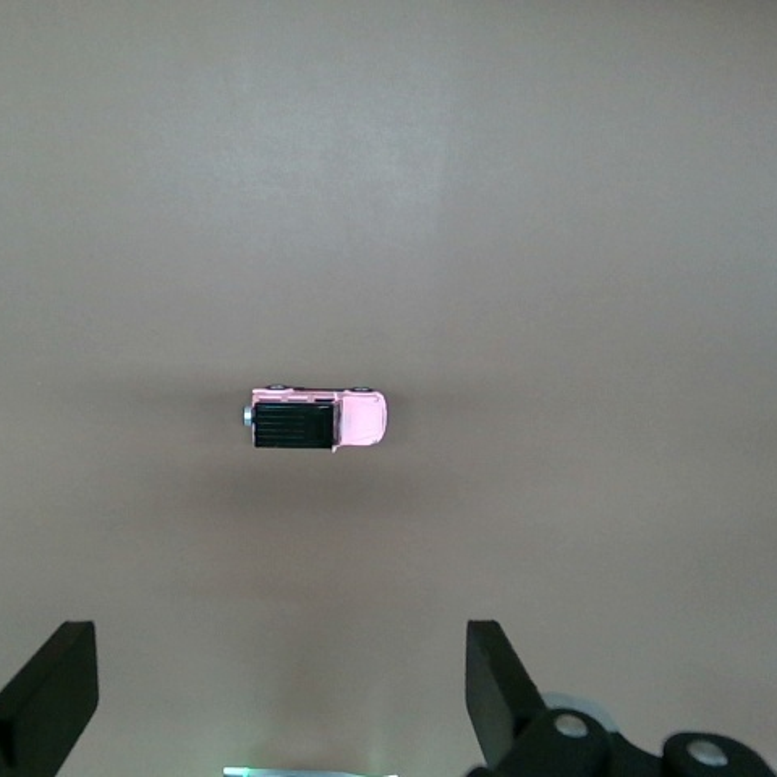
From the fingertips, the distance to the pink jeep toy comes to 39.7 centimetres.
